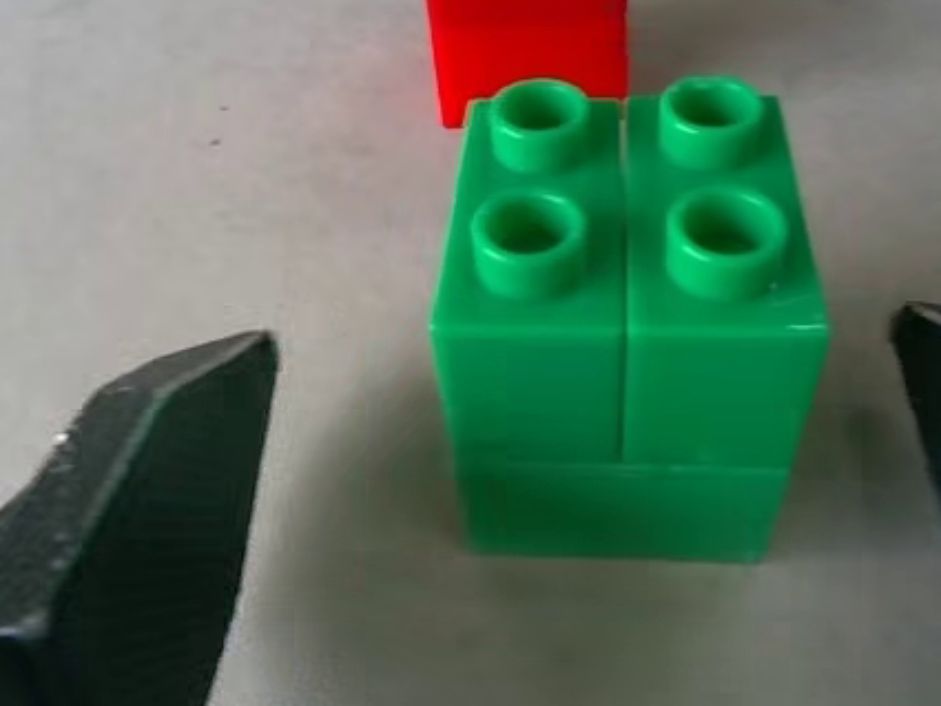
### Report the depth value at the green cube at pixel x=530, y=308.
About 2.9 in

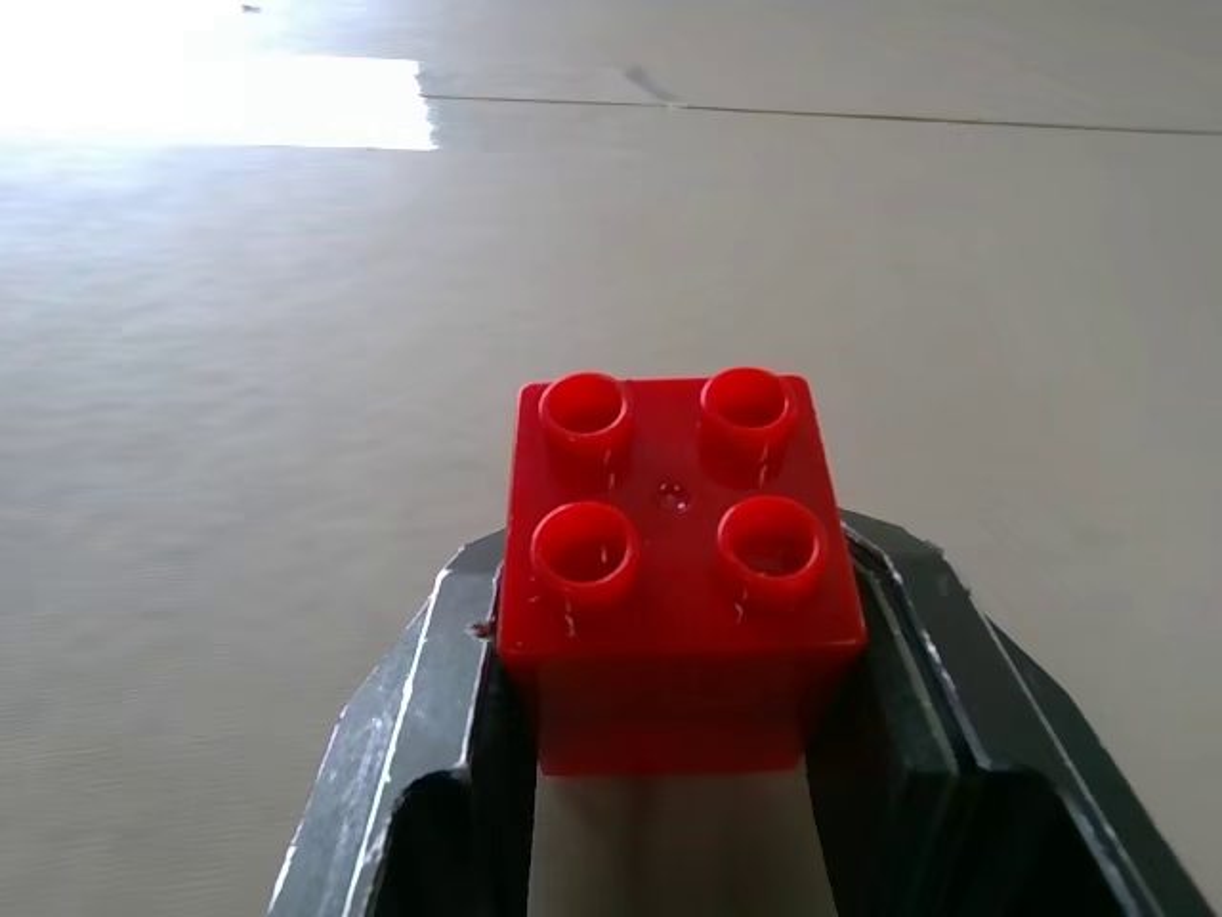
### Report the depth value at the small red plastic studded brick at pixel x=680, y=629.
About 2.5 in

